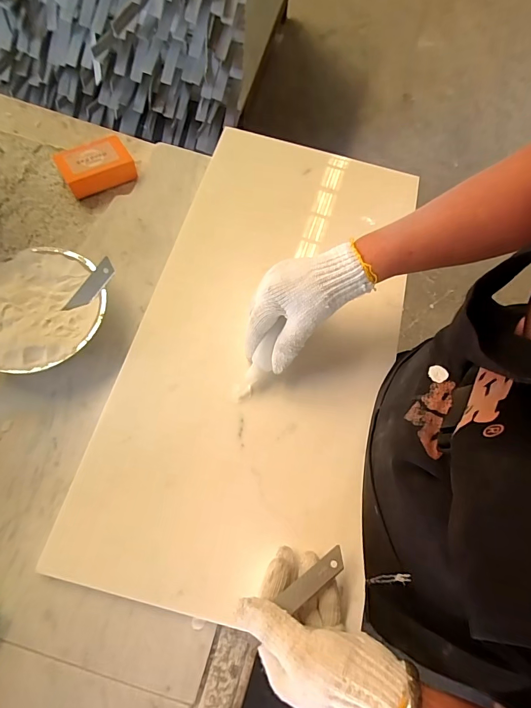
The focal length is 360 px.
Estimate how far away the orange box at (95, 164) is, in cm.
50.5
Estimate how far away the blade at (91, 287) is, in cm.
40.6
